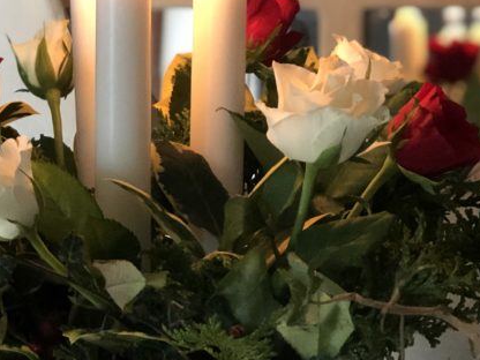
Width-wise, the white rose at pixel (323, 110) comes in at 45 mm.
